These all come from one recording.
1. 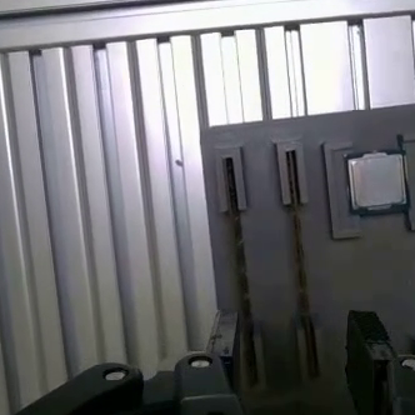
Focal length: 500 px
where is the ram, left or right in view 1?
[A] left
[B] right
[B]
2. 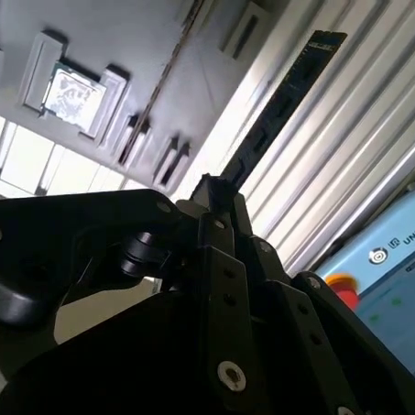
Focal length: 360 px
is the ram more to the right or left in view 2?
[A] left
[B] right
[B]
